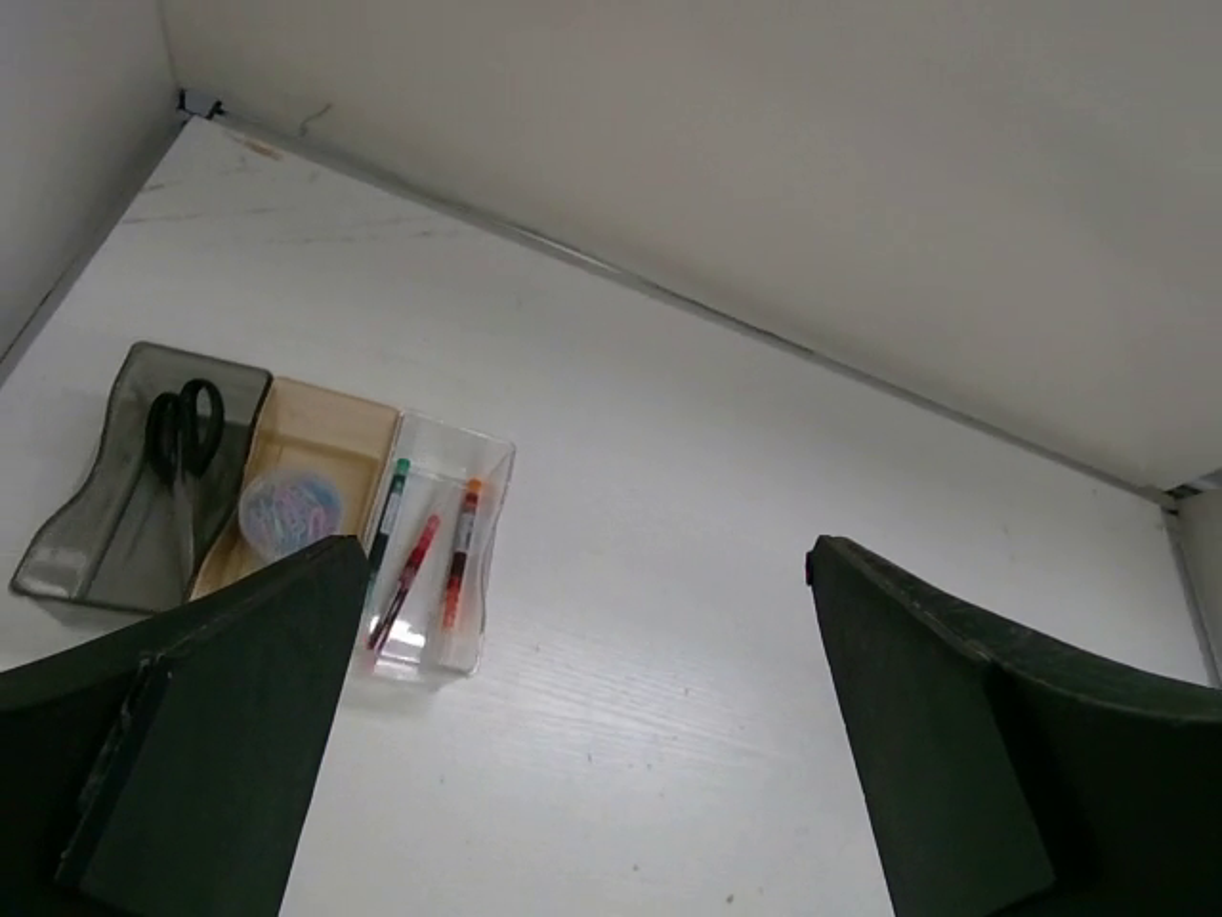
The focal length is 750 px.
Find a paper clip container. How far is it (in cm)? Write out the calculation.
Location: (289, 509)
Edge pixels: (241, 530), (335, 488)
Size in the image = sqrt((335 - 241)^2 + (530 - 488)^2) = 103 px
True size: about 5.8 cm
Distance from the camera = focal length * true size / size in the image = 750 * 5.8 / 103 = 42.2 cm
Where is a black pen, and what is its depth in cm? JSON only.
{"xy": [384, 516], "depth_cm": 51.2}
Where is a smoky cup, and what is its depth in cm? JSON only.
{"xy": [77, 545], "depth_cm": 38.9}
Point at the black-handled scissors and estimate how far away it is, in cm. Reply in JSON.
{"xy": [184, 425], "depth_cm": 45.4}
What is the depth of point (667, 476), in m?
0.62
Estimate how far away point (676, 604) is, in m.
0.57
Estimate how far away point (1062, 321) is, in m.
0.70
